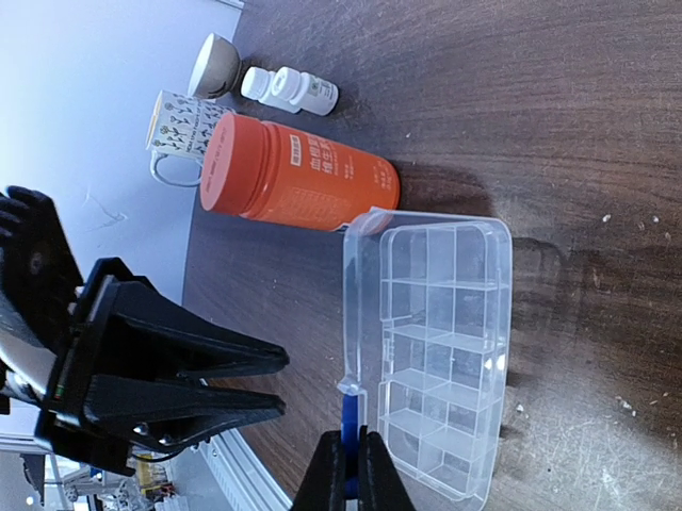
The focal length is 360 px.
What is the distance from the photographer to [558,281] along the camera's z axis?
135 millimetres

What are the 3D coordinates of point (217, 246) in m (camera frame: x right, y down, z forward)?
(-0.178, -0.009, 0.482)

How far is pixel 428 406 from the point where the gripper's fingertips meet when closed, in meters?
0.07

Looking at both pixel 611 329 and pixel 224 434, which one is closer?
pixel 611 329

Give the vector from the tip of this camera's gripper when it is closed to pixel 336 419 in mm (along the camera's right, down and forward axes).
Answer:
(-9, 66, 149)

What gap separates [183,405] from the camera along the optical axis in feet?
0.40

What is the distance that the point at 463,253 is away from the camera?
147mm

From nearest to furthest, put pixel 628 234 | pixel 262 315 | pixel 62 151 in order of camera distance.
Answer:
pixel 628 234, pixel 262 315, pixel 62 151

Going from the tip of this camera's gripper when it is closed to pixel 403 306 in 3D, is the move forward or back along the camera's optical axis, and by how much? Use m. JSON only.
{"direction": "forward", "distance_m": 0.068}

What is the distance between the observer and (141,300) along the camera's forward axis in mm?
146

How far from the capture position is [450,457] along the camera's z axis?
0.481ft

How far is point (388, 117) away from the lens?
232 mm

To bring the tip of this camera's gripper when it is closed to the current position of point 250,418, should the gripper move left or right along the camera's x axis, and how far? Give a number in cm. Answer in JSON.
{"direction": "left", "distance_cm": 4.2}

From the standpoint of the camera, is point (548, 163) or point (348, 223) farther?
point (348, 223)

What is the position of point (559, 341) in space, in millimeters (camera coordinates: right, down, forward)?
(90, 37, 131)

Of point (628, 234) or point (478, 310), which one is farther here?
point (478, 310)

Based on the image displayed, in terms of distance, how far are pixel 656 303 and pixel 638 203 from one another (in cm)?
3.9

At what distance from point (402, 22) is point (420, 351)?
0.23 meters

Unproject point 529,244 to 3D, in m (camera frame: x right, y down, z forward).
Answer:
(0.082, -0.004, 0.148)

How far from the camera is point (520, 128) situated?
154mm

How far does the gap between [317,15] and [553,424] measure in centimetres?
41.5

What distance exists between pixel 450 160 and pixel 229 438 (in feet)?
1.35

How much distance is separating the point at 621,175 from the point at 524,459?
0.13 meters

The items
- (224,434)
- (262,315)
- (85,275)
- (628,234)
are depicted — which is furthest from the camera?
(85,275)

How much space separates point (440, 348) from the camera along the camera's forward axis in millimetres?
154

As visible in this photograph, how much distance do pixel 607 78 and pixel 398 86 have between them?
0.14 metres

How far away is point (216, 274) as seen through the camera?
18.68 inches
